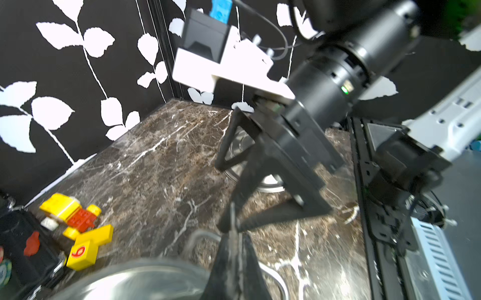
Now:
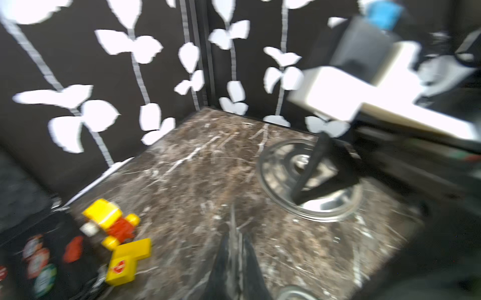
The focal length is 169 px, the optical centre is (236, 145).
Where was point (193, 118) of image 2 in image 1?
[160, 110]
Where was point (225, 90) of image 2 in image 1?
hidden
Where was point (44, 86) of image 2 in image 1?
out of view
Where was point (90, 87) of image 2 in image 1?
[35, 84]
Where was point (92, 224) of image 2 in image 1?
[51, 218]
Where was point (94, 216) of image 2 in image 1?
[51, 210]
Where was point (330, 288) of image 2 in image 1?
[273, 245]
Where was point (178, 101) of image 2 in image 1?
[143, 94]
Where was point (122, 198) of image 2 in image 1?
[85, 192]
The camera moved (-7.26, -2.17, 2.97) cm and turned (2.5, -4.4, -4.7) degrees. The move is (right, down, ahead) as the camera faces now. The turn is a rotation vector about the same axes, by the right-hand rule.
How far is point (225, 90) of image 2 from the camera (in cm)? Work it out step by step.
Match in image 1: hidden, so can't triangulate
Depth: about 76.4 cm
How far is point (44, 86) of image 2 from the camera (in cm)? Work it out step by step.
Match in image 1: out of view, so can't triangulate
Depth: about 34.1 cm
